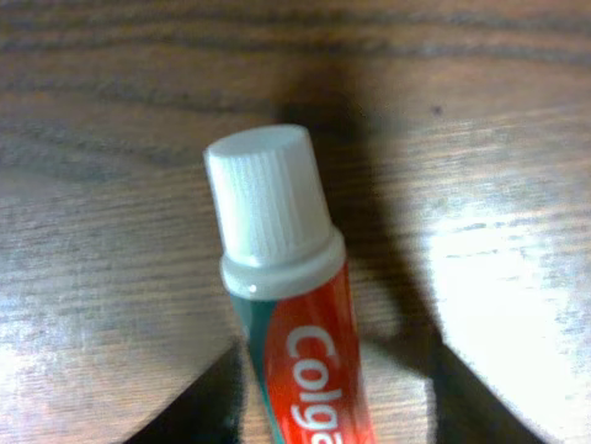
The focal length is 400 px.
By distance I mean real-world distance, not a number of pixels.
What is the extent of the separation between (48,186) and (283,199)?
0.170 feet

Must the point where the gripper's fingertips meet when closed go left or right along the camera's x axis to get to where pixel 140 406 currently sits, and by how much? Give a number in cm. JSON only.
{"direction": "left", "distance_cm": 4.7}

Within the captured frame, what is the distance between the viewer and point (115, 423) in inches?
4.30

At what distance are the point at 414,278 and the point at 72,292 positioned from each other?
0.249 ft

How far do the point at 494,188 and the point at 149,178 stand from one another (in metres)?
0.068

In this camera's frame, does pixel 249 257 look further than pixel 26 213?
No

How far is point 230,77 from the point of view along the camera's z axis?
7.1 cm

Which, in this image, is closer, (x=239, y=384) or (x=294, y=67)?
(x=294, y=67)

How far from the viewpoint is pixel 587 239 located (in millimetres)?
80

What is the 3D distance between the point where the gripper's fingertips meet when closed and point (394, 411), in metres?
0.025

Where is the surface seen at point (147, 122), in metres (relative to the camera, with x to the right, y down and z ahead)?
(-0.027, -0.018, 0.076)

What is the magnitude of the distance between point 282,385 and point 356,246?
1.21 inches

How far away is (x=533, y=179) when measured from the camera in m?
0.075

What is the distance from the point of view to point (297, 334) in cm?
6.6

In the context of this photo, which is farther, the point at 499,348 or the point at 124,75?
the point at 499,348

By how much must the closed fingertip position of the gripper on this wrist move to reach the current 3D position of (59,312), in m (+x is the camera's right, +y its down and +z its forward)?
(-0.060, -0.014, 0.000)

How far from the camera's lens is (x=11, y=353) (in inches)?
3.96

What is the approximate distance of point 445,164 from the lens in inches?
2.96

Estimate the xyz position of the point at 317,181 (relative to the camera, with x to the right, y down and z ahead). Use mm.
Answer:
(4, -6, 64)

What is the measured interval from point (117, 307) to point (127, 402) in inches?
1.18

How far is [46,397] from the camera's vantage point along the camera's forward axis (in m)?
0.106

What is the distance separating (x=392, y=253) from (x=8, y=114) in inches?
3.07

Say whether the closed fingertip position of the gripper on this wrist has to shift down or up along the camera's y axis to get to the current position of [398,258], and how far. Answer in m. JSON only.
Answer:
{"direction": "up", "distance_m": 0.027}

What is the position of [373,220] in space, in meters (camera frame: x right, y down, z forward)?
(0.016, 0.000, 0.081)

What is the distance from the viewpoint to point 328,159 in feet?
0.251
